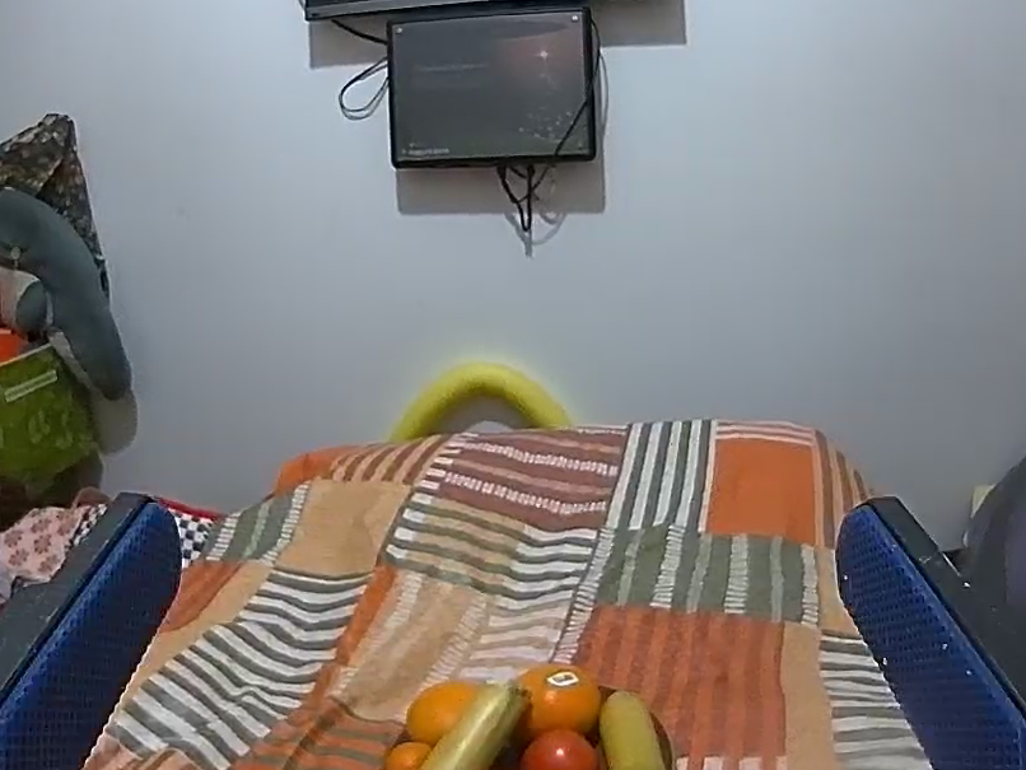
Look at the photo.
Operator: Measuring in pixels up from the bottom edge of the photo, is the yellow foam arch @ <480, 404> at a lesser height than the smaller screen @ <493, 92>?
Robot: yes
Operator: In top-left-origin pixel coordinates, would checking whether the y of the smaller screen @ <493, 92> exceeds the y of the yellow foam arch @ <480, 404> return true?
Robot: no
